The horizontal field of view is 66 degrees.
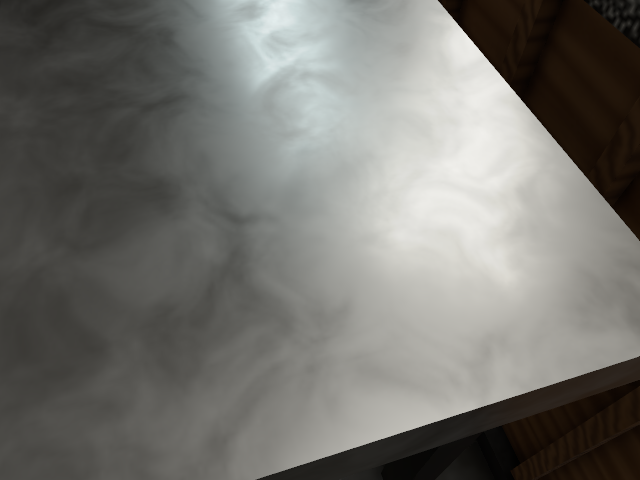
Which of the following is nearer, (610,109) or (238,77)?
(238,77)

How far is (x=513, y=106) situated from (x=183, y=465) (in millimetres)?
344

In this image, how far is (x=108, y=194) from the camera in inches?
13.15

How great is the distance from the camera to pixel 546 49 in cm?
64.1

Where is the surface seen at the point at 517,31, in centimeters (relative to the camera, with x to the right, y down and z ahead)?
(25.7, -27.1, 64.2)

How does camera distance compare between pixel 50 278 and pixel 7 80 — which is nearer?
pixel 50 278

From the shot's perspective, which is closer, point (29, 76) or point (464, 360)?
point (464, 360)

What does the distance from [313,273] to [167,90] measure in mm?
211

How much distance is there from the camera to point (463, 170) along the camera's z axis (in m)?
0.35

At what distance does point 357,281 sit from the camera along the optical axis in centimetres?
29.6

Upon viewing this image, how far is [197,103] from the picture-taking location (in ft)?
1.28

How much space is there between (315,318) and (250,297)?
0.04 metres

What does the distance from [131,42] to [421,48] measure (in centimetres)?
25.8

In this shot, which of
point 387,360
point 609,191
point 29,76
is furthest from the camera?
point 609,191

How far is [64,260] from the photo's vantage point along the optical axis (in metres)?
0.30

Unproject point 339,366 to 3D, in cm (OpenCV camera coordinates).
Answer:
(1.0, 6.8, 26.4)

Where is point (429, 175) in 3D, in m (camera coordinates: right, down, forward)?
(0.077, -0.045, 0.348)

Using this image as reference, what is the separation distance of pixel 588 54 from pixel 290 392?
54.5cm

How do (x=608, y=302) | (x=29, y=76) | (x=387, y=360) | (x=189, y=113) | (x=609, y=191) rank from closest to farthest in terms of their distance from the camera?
(x=387, y=360), (x=608, y=302), (x=189, y=113), (x=29, y=76), (x=609, y=191)

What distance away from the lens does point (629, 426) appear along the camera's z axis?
0.61m

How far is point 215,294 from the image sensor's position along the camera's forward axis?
11.40 inches

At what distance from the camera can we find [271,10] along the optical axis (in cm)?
47.3

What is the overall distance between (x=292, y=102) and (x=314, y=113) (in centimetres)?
2.2
